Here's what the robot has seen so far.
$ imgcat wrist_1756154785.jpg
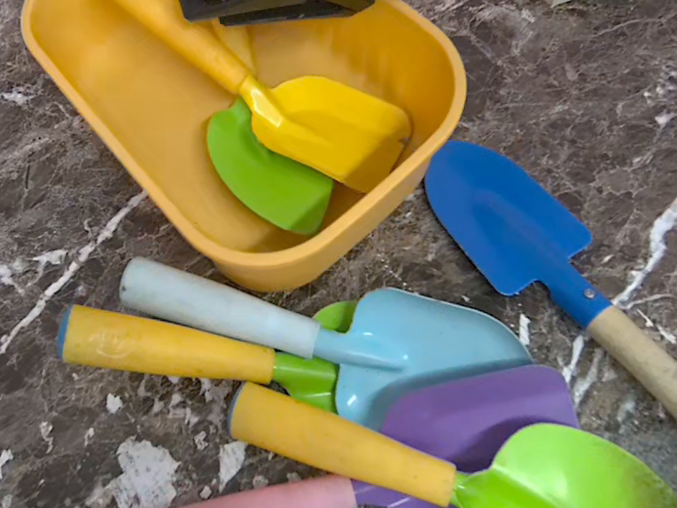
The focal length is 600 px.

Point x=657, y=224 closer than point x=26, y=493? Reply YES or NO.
NO

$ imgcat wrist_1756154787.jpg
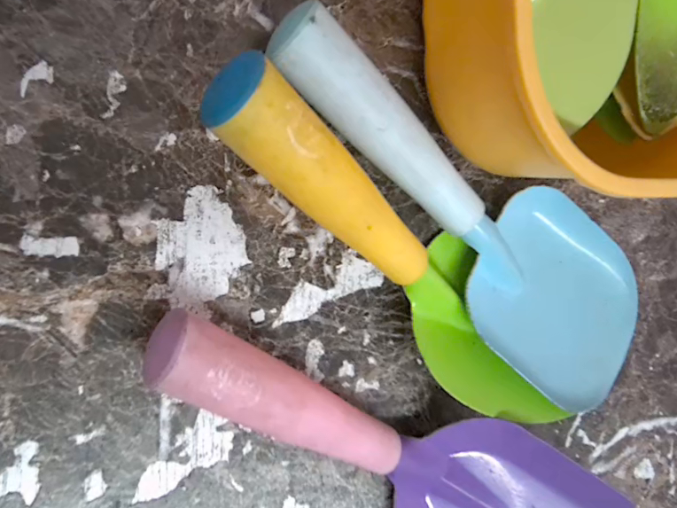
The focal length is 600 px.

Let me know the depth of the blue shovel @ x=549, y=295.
About 265 mm

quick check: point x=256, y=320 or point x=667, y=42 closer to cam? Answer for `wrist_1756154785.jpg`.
Point x=256, y=320

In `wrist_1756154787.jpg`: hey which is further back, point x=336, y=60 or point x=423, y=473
Point x=423, y=473

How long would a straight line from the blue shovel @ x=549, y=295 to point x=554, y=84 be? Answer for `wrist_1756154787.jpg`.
About 82 mm

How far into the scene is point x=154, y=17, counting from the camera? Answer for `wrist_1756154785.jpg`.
About 330 mm

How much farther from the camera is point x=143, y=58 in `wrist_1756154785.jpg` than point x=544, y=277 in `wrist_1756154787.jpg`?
108 mm

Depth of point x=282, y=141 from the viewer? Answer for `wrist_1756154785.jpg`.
About 331 mm

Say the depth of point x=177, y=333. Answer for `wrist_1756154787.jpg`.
About 179 mm

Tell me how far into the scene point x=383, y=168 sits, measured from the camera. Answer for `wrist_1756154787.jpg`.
About 226 mm

